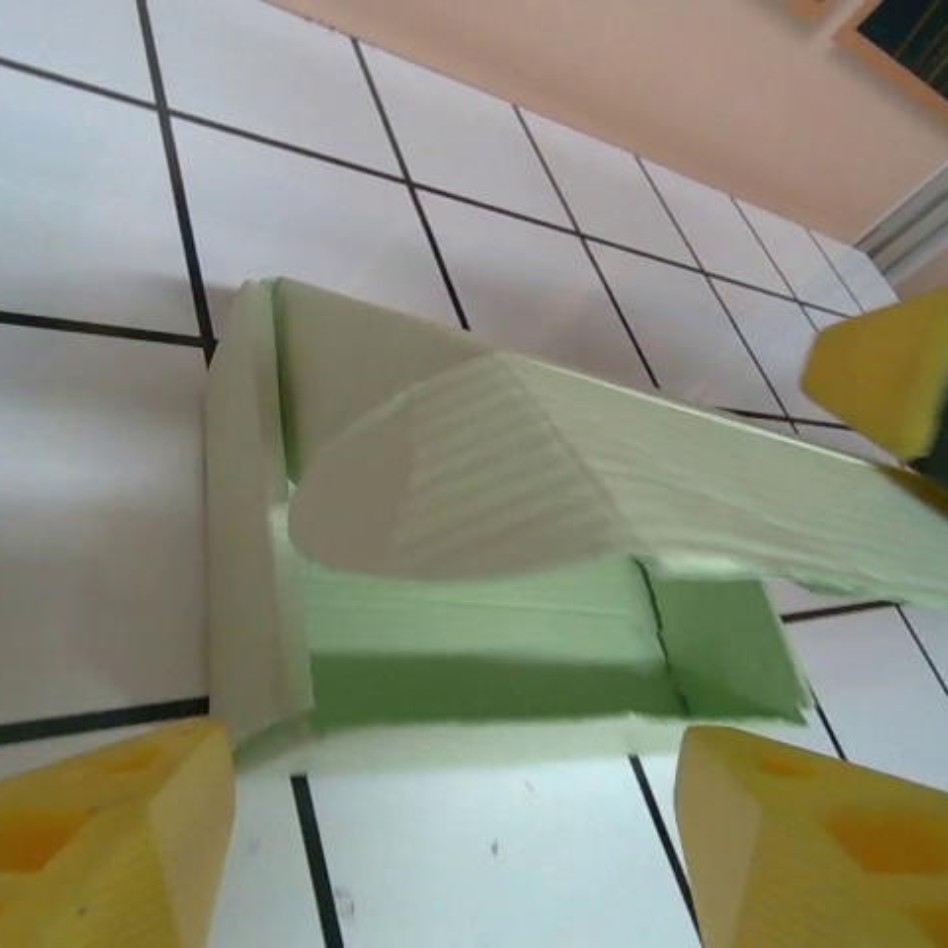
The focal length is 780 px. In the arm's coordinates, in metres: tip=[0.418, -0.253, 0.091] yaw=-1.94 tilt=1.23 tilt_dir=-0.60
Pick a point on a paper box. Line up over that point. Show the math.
Paper box: pixel (553, 597)
Going straight down, the gripper lands at: (223, 894)
Offset right in the image ≈ 0.085 m
Offset up in the image ≈ 0.091 m
Image right, in the arm's axes = (cos(yaw), sin(yaw)) = (cos(-1.94), sin(-1.94)) = (-0.361, -0.933)
Image up, in the arm's axes = (-sin(yaw), cos(yaw)) = (0.933, -0.361)
Move = offset right · image right + offset up · image up = 0.085 · (-0.361, -0.933) + 0.091 · (0.933, -0.361) = (0.054, -0.112) m
New position = tip + move = (0.418, -0.253) + (0.054, -0.112) = (0.472, -0.365) m
Length of the move = √(0.054² + (-0.112)²) = 0.124 m
Lined up before moving (within 0.02 m)? 0.124 ≥ 0.02, so no
